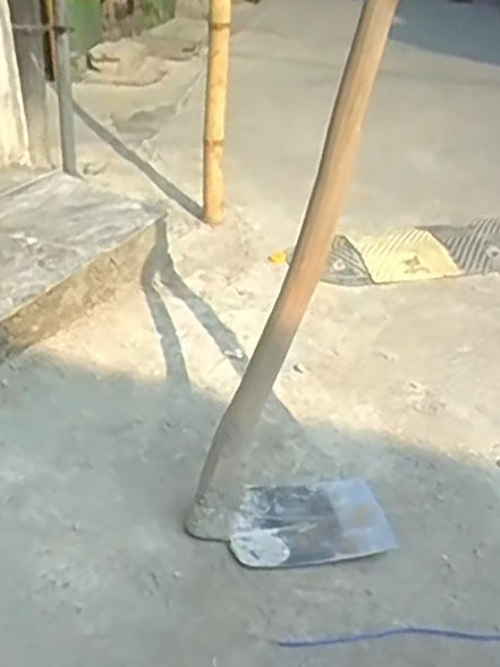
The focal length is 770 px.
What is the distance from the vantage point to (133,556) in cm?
99.6

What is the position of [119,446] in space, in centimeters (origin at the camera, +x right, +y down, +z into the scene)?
(-20.4, 17.7, 120.1)

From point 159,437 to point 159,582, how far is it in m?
0.312

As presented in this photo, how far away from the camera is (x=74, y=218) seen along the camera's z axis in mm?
1765

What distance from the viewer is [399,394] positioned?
1.491 m

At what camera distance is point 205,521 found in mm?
1026

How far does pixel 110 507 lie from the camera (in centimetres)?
107.8

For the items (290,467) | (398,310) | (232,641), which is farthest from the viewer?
(398,310)

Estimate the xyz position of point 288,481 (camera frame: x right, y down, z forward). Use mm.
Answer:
(60, 231, 1188)

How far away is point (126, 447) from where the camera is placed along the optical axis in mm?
1203

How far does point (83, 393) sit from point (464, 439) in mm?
674

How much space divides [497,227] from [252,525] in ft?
4.684

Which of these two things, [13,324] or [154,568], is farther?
[13,324]

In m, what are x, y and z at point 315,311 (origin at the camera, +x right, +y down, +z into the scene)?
(0.154, -0.050, 1.808)

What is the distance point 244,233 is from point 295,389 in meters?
0.935

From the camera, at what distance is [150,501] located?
43.44 inches

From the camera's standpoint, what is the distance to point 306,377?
1.526m

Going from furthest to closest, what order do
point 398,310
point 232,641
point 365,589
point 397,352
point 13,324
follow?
point 398,310
point 397,352
point 13,324
point 365,589
point 232,641

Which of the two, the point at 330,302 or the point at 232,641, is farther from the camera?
the point at 330,302

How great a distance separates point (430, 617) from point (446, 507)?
9.19 inches

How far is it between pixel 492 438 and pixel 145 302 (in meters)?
0.745

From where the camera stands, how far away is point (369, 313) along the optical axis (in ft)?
5.985

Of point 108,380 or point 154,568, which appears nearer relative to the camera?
point 154,568
